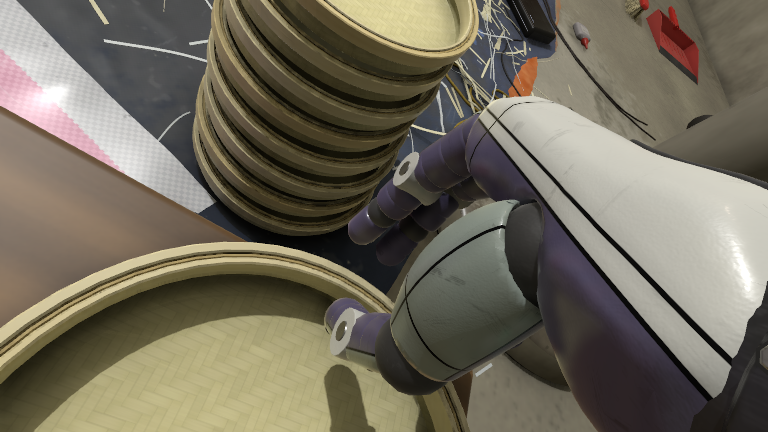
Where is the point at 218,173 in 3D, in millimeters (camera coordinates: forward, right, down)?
(365, -147, -38)

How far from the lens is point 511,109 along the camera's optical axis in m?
0.111

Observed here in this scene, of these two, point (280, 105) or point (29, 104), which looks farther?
point (29, 104)

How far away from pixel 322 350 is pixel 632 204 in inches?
6.11

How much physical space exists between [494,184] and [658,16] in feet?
6.246

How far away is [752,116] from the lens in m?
0.378

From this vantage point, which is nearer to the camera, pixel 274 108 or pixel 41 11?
pixel 274 108

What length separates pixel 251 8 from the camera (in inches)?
10.83

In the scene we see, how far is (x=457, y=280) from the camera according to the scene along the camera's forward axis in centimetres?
8.5

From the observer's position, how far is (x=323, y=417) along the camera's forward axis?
6.94 inches

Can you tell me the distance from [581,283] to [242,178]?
1.058 ft

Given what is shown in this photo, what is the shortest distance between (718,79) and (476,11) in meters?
2.080

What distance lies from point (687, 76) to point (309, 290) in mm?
1871

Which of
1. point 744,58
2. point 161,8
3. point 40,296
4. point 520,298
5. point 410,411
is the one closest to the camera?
point 520,298

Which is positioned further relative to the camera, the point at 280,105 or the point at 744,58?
the point at 744,58

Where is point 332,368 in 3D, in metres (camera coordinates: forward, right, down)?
(0.187, -0.023, 0.069)

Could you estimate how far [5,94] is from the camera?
32.6 cm

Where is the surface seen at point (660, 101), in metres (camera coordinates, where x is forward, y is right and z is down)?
(1.232, 0.827, -0.342)

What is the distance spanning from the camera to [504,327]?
0.084 metres

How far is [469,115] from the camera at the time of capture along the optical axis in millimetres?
661

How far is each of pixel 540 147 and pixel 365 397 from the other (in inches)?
5.76

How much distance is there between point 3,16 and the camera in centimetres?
35.0

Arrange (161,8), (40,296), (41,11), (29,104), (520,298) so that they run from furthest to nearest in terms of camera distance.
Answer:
(161,8)
(41,11)
(29,104)
(40,296)
(520,298)
